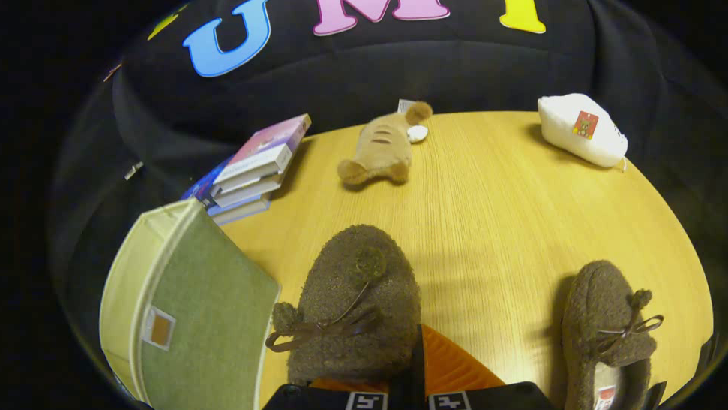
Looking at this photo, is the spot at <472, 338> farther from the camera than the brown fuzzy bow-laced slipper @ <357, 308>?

Yes

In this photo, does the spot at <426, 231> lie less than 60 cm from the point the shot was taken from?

Yes

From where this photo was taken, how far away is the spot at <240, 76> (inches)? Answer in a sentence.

The spot at <240, 76> sits 23.2 in from the camera.

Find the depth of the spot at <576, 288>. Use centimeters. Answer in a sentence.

In this image, the depth of the spot at <576, 288> is roughly 13.7 cm.

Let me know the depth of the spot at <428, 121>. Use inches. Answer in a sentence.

The z-distance from the camera to the spot at <428, 121> is 23.5 in.

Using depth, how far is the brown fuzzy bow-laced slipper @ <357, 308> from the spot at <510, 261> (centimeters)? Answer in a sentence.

Going straight from the brown fuzzy bow-laced slipper @ <357, 308> to the spot at <510, 261> covers 20.6 cm.

